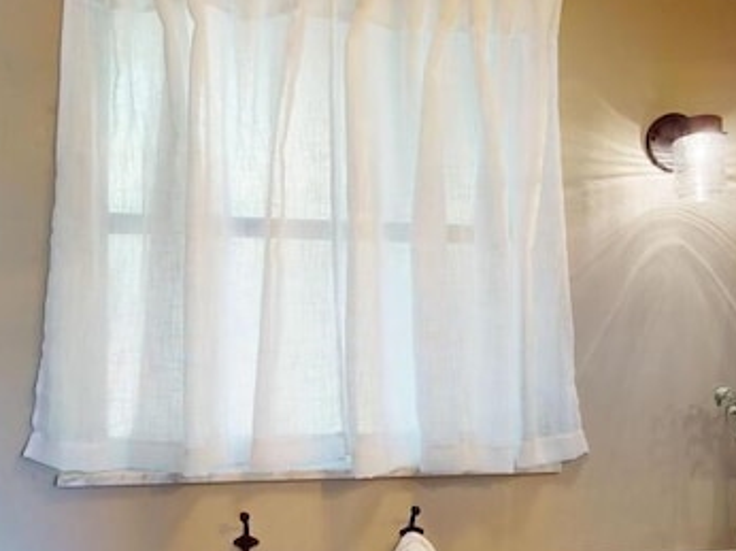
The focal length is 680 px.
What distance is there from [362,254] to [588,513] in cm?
78

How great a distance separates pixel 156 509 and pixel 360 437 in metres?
0.44

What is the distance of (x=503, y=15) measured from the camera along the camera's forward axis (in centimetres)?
153

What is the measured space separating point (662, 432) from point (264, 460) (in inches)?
35.7

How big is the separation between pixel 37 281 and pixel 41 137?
29cm

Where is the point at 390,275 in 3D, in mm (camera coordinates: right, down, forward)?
(50, 5, 1445)

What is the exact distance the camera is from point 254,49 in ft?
4.77

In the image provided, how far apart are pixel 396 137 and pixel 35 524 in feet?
3.52

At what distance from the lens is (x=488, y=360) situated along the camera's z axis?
56.4 inches

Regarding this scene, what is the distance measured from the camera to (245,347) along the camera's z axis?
1.39m

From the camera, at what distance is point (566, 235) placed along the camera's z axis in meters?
1.53

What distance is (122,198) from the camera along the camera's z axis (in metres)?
1.42

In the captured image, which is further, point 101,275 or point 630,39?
point 630,39

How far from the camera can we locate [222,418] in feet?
4.39

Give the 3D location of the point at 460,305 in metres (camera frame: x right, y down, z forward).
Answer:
(0.20, 0.07, 1.44)

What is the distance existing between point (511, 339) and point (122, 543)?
90 cm

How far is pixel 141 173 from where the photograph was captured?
1426 millimetres

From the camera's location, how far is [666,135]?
5.09 ft

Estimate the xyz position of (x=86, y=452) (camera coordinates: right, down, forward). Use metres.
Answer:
(-0.54, 0.35, 1.31)
